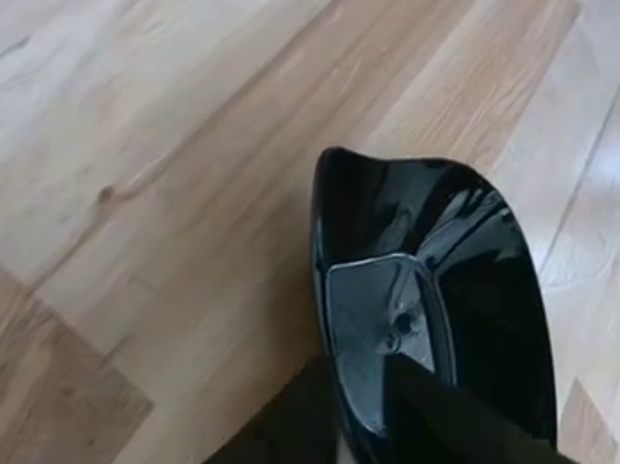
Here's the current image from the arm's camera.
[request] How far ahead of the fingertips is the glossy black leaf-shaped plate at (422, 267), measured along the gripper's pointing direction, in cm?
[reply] 4.3 cm.
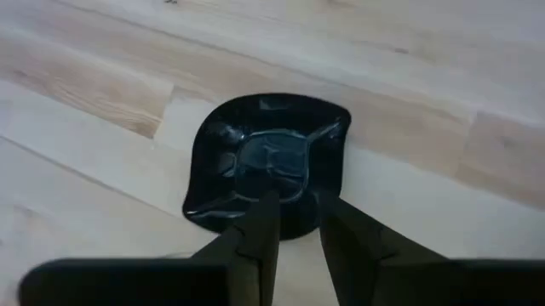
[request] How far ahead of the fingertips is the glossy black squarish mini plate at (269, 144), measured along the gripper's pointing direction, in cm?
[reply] 5.3 cm.
